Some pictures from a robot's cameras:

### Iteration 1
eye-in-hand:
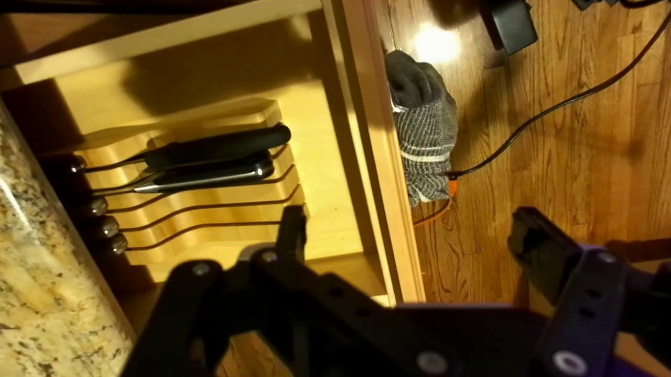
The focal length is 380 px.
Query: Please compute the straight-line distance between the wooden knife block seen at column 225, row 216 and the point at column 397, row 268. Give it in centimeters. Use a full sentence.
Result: The estimated distance from the point at column 397, row 268 to the wooden knife block seen at column 225, row 216 is 19.3 cm.
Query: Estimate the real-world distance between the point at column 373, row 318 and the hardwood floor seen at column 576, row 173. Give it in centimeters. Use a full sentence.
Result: The actual distance between the point at column 373, row 318 and the hardwood floor seen at column 576, row 173 is close to 135.8 cm.

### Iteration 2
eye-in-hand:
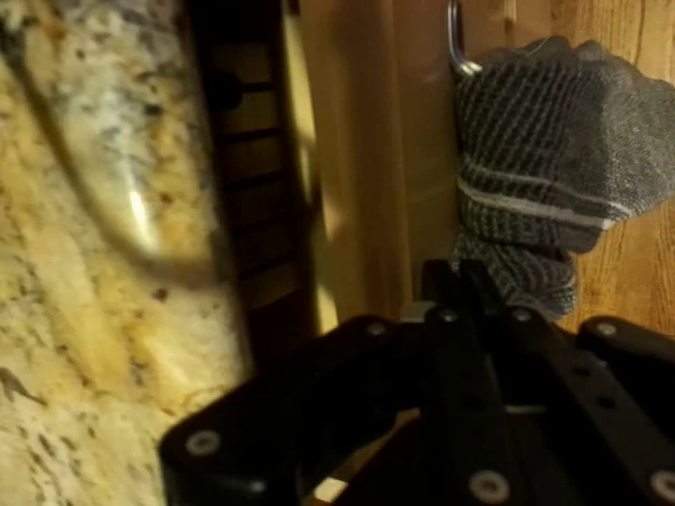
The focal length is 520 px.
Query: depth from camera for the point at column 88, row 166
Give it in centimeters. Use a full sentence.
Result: The z-distance from the camera to the point at column 88, row 166 is 12.3 cm.
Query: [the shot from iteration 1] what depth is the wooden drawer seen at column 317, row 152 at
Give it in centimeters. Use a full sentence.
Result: From where the picture was taken, the wooden drawer seen at column 317, row 152 is about 40.6 cm away.
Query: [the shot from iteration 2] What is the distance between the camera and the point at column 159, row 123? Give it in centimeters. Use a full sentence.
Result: The camera is separated from the point at column 159, row 123 by 12.1 cm.
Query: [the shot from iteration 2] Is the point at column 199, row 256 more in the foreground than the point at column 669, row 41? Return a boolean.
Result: True
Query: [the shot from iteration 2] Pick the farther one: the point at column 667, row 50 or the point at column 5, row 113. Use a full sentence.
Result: Between the point at column 5, row 113 and the point at column 667, row 50, the one that lies farther from the camera is the point at column 667, row 50.
